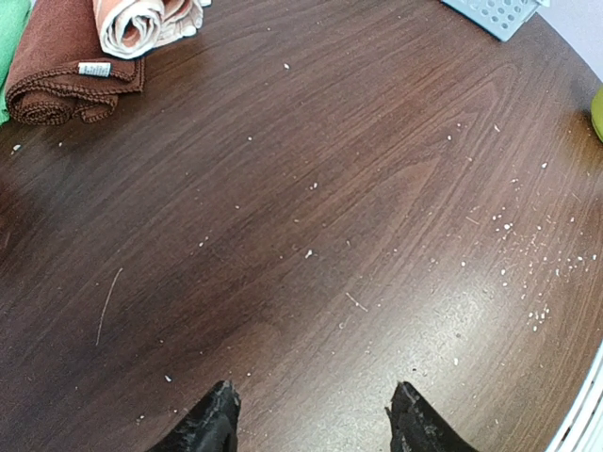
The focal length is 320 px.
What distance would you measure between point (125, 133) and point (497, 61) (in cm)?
39.8

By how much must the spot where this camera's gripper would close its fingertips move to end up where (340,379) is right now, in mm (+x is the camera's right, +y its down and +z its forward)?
(19, 38, 93)

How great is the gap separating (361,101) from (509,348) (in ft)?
0.768

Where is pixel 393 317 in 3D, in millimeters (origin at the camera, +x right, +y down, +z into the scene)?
(56, 55, 201)

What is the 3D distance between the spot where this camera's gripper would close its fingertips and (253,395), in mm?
101

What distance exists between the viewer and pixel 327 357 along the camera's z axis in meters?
0.189

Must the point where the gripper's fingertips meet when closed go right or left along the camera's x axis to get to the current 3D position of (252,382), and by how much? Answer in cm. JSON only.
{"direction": "left", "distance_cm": 3.6}

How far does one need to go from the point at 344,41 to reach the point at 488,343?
28.8 centimetres

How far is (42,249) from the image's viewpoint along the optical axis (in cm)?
17.6

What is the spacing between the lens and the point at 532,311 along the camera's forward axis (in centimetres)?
21.9

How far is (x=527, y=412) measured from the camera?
196 millimetres

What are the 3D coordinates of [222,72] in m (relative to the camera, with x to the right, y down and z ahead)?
(-0.071, -0.134, 0.231)

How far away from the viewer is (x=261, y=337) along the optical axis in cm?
18.7

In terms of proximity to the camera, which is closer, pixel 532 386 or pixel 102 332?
pixel 102 332

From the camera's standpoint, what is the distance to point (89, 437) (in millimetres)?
149

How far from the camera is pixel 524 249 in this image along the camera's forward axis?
23.2cm

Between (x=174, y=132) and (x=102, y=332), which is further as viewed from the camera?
(x=174, y=132)

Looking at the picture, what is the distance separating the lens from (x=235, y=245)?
199mm

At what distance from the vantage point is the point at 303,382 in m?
0.183

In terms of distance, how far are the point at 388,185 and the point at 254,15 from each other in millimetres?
211

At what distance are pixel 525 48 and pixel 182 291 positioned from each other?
502 millimetres

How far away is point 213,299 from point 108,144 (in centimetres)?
14.5

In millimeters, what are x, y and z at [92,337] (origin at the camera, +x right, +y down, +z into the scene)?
(-143, 67, 169)

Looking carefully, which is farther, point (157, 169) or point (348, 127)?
point (348, 127)

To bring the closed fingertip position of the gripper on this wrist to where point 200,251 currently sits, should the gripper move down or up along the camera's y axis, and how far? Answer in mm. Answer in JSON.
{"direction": "up", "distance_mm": 43}
